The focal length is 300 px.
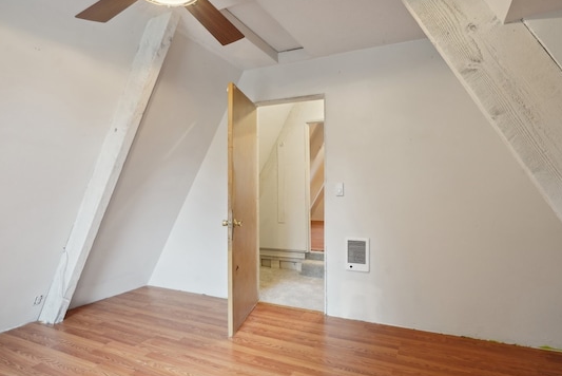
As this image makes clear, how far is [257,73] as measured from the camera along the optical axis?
3.03m

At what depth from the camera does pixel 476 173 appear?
2174mm

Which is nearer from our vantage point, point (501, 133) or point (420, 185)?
point (501, 133)

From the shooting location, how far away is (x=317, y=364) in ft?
6.36

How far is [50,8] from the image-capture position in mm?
1763

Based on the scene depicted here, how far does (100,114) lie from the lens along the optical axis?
230cm

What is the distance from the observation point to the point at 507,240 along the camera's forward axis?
2097 mm

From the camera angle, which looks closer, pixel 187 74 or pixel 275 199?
pixel 187 74

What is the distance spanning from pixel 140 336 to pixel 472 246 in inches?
104

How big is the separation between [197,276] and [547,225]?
3.18m

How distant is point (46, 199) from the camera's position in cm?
232

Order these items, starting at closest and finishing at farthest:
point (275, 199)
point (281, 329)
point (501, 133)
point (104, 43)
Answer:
point (501, 133)
point (104, 43)
point (281, 329)
point (275, 199)

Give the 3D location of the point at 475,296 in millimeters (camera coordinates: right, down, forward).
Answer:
(1468, 814, 2200)

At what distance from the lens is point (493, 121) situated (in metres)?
1.00

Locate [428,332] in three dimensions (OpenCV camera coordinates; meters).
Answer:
(1.17, 1.14, 2.33)

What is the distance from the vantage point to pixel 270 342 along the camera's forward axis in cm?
224

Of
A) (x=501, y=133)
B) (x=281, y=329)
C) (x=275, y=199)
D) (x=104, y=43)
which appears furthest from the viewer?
(x=275, y=199)

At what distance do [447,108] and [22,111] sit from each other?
2890 mm

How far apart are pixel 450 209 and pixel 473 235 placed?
243 mm

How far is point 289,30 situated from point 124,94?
1.34 m

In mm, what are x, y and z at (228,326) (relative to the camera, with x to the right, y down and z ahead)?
(-418, 1117, 2457)

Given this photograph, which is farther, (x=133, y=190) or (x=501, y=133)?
(x=133, y=190)

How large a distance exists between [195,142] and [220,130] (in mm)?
305
